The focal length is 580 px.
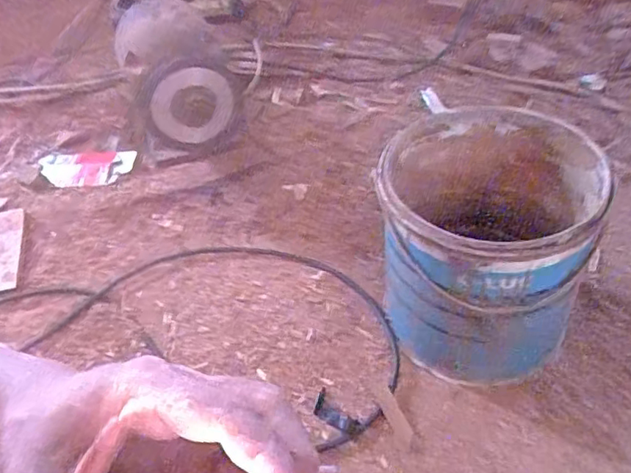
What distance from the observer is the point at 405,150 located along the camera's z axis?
1.835 ft

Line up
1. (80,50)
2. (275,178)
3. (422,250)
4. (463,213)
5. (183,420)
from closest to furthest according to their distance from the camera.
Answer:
(183,420), (422,250), (463,213), (275,178), (80,50)

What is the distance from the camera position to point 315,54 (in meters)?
1.101

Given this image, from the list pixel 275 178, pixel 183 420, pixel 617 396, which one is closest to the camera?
pixel 183 420

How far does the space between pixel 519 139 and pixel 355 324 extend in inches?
9.68

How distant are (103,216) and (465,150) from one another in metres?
0.462

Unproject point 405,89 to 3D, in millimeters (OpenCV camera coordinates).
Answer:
(150, -246, 967)

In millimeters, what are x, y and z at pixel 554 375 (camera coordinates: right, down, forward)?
(223, 130, 537)

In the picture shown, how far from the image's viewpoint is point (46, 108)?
3.039 feet

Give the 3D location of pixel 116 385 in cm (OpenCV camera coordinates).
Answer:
(-7.7, 5.8, 22.4)

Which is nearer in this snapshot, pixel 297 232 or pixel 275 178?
pixel 297 232

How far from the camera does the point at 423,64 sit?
1.030m

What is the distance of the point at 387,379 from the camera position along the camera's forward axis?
551 millimetres

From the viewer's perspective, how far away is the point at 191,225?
737 millimetres

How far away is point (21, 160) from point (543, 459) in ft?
2.566

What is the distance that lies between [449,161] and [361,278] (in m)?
0.163

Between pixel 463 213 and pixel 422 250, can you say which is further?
pixel 463 213

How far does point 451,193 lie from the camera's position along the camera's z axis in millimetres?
599

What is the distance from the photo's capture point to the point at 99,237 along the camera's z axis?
724 millimetres

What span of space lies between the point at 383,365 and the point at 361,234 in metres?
0.184

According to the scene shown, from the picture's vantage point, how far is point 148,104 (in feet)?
2.680

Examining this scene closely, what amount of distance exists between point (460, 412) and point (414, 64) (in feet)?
2.271

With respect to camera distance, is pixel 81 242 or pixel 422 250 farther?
pixel 81 242
